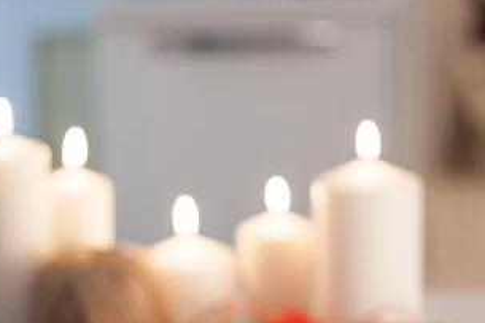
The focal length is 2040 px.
how far away is the twine ball near (102, 295) from the camera in this shot
Give it in meters. Reply in plain English. -> Somewhere near 1.27 m.
